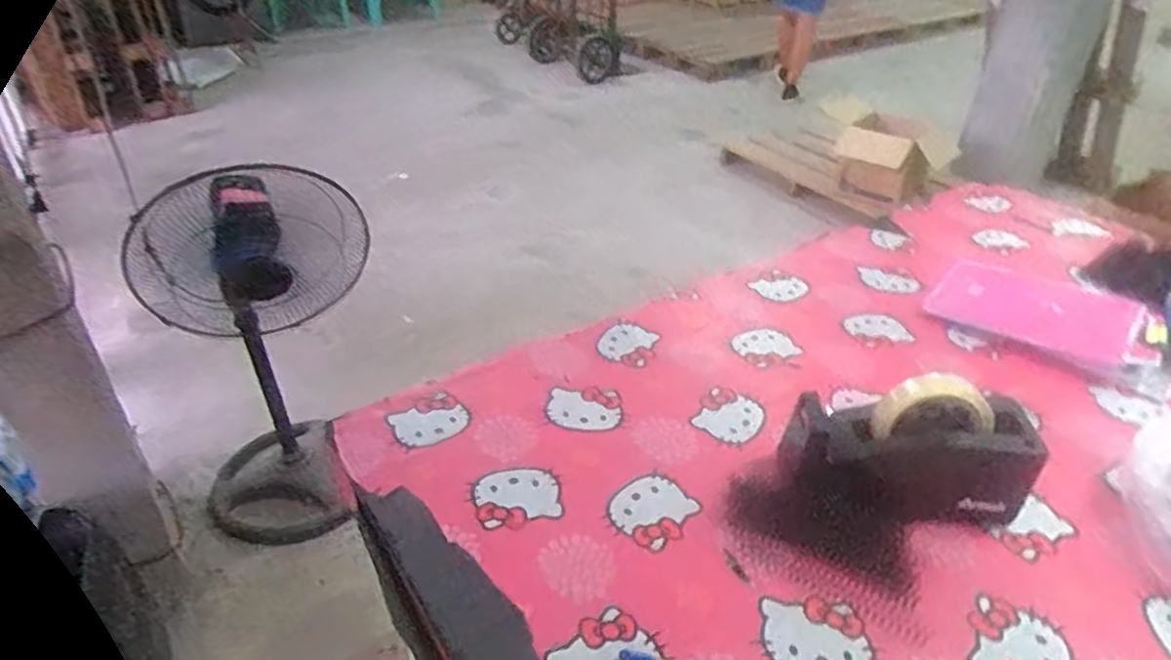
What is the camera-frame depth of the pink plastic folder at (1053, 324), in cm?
89.7
